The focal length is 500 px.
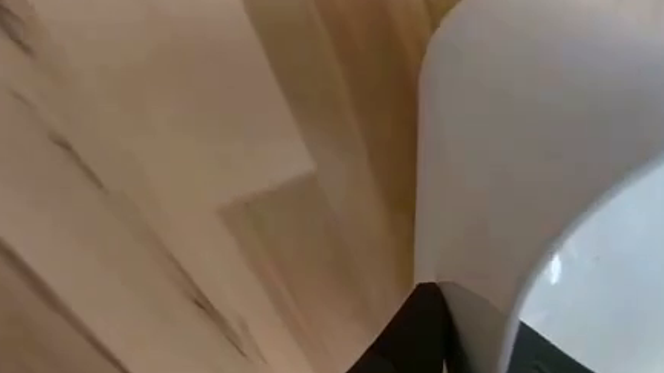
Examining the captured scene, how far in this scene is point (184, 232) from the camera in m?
0.16

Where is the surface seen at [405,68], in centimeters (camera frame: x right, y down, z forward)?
(2.1, -3.3, 14.2)

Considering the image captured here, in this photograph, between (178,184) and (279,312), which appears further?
(279,312)

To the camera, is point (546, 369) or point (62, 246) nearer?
point (546, 369)

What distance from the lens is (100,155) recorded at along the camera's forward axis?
144 millimetres

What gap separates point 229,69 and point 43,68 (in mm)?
43

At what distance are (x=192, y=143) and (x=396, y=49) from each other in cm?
6.2

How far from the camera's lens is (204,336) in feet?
0.58

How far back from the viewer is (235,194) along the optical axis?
0.15 metres

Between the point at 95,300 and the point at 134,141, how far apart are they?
0.06 meters

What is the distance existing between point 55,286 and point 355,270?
92 millimetres

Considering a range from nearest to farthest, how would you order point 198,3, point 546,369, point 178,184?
point 546,369 → point 198,3 → point 178,184

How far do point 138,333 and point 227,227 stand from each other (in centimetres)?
5.1

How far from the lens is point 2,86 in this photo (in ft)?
0.44

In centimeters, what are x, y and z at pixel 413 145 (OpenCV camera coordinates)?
(2.6, -1.3, 15.4)

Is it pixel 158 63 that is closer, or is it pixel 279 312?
pixel 158 63

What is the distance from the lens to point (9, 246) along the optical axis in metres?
0.15

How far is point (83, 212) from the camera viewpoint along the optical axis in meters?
0.15

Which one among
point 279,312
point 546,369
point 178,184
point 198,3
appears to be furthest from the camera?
point 279,312

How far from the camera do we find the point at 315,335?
0.18 meters

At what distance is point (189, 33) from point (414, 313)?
0.09m

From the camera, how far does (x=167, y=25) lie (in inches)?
5.16

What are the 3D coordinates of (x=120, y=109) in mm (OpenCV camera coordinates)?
(-54, -20, 139)
